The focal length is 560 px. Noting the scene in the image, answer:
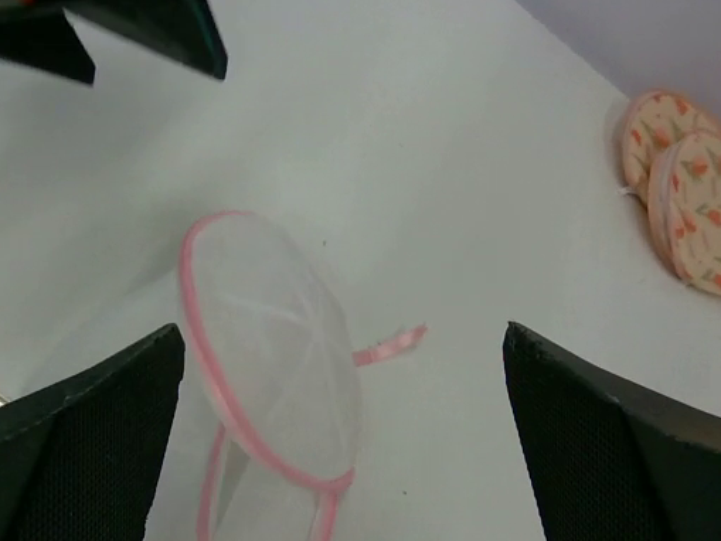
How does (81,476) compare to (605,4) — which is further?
(605,4)

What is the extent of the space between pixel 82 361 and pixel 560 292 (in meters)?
0.384

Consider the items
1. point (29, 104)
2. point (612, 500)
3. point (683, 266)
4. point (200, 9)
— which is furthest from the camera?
point (683, 266)

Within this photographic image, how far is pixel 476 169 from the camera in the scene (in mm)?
520

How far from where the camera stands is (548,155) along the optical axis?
0.582 meters

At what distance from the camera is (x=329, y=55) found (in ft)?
1.644

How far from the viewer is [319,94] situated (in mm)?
474

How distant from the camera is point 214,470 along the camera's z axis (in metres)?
0.307

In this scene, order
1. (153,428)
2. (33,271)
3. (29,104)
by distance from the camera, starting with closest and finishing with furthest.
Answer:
(153,428)
(33,271)
(29,104)

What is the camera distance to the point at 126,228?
1.133 feet

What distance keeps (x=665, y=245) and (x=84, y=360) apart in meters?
0.537

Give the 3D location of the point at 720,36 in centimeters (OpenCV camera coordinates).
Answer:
(41.4, -27.0, 63.6)

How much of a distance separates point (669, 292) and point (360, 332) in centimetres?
36.3

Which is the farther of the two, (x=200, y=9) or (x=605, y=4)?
(x=605, y=4)

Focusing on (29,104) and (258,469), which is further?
(29,104)

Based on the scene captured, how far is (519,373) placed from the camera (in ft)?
0.456

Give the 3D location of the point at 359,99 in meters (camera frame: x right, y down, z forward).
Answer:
(-0.001, -0.152, 0.492)

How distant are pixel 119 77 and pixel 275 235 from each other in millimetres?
163

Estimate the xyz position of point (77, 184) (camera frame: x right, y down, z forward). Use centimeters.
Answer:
(-17.9, -5.4, 34.4)

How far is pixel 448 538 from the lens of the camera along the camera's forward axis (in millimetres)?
348

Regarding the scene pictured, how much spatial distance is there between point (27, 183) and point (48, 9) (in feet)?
0.608

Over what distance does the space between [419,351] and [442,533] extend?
0.389 ft

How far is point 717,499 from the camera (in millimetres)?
65
